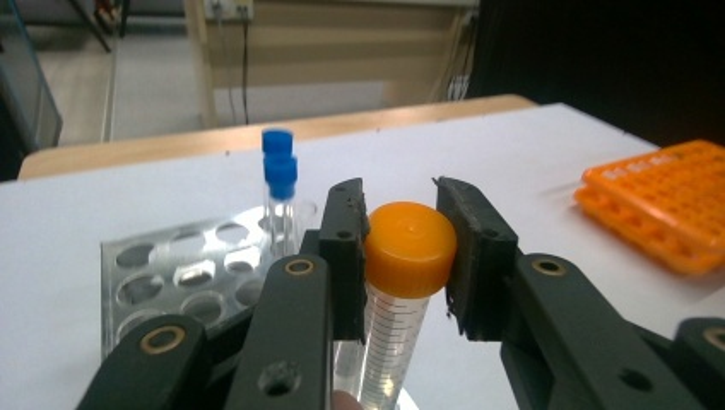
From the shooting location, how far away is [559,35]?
130.3 centimetres

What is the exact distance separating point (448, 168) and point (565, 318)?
0.396 meters

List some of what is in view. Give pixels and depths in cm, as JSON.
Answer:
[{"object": "orange cap", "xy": [409, 248], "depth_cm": 9.0}]

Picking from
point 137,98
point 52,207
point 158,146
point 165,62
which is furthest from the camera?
point 165,62

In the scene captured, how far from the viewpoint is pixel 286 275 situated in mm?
70

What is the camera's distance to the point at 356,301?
3.23 inches

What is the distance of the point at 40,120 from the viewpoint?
1355 millimetres

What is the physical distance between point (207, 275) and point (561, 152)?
1.616 ft

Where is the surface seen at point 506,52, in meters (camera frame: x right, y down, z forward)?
(0.557, -0.591, 1.423)

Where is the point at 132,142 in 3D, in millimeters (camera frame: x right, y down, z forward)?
(-283, -77, 455)

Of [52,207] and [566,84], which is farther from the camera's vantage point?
[566,84]

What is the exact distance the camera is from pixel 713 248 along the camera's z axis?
292 mm

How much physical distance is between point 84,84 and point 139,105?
1.639 feet

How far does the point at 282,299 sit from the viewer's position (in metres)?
0.064

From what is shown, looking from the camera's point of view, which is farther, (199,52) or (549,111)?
(199,52)

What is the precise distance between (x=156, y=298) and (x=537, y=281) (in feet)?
0.520

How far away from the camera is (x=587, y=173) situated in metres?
0.368

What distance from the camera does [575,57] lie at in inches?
49.78
